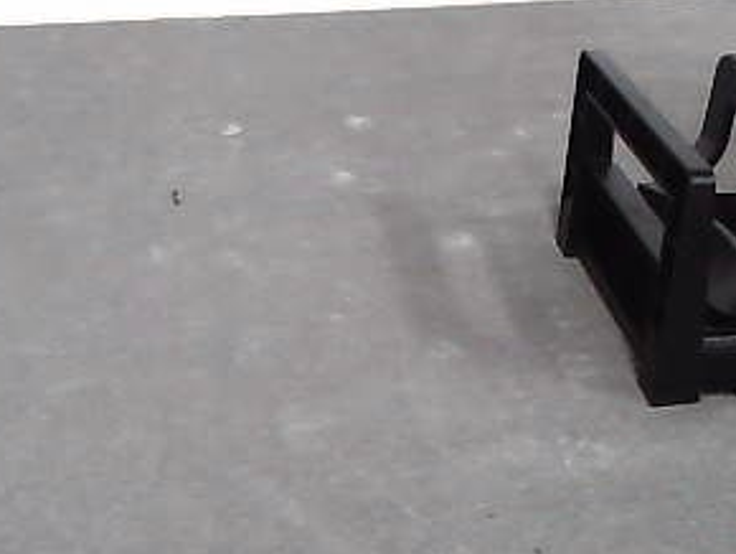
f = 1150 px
**When you look at this picture and think about how far things are from the camera, which would you say is nearer, the spot at x=716, y=130 or the spot at x=267, y=158?**
The spot at x=716, y=130 is closer.

**Work out how far the spot at x=260, y=80 is from the spot at x=282, y=496. (Unit: meters)**
About 0.361 m apart.

**Estimate, in the real 3D scene, the distance from the spot at x=280, y=57 to the spot at x=341, y=237. (Unit: meters)**
Somewhere around 0.235 m.

**The spot at x=282, y=496 — depth? (Unit: meters)**
Maybe 0.333 m.

